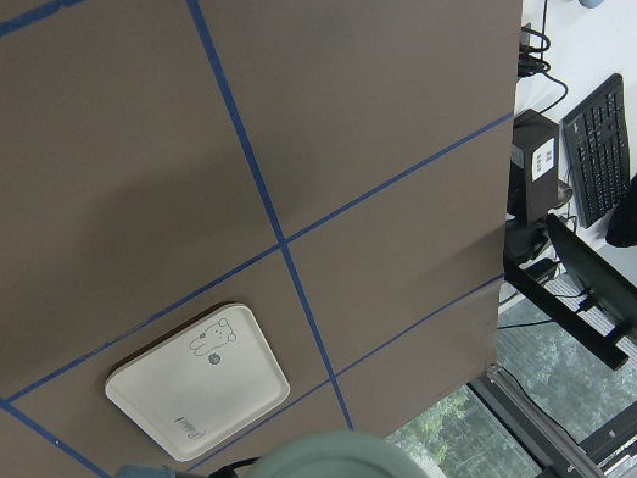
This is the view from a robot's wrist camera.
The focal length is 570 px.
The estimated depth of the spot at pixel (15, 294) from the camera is 23.3 inches.
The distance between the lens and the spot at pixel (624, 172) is 53.1 inches.
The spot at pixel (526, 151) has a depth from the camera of 39.3 inches.
